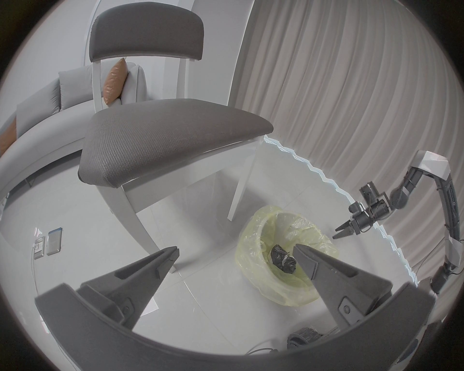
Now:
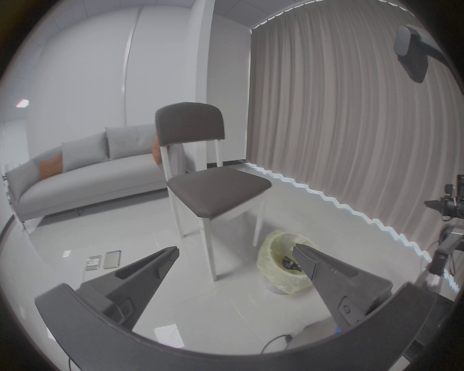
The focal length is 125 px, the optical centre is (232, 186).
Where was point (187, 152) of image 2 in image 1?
[151, 92]
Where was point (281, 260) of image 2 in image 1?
[271, 249]
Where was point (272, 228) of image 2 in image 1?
[253, 195]
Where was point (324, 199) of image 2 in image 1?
[310, 169]
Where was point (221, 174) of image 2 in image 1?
[185, 104]
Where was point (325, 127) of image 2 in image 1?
[329, 91]
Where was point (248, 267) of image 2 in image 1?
[219, 252]
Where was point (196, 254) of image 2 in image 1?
[150, 230]
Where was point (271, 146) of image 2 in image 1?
[260, 100]
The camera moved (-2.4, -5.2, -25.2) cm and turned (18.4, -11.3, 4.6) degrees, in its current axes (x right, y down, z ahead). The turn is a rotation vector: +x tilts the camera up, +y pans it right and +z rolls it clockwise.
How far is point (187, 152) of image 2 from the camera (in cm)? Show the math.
Same point in image 1: (151, 92)
Lens distortion: too large to triangulate
Depth: about 146.9 cm
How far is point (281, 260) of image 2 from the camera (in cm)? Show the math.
Same point in image 1: (271, 249)
Lens distortion: too large to triangulate
Depth: about 49.9 cm
